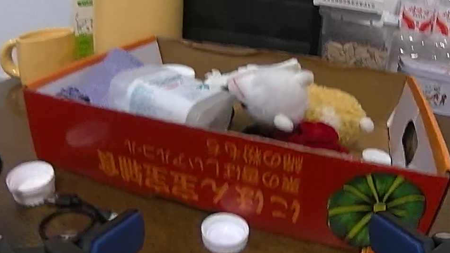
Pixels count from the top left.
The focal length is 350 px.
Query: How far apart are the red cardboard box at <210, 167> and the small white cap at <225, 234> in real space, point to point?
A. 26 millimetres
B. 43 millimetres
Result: B
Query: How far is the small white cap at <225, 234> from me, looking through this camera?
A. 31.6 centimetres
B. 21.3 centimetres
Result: B
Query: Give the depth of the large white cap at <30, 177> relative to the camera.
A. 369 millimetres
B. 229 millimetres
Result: B
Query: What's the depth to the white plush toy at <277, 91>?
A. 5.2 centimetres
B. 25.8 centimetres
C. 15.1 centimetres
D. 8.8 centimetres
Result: B
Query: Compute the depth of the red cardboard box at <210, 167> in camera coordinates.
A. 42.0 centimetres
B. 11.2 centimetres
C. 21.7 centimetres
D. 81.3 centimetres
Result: C
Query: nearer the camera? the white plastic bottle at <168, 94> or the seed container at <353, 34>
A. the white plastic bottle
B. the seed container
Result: A
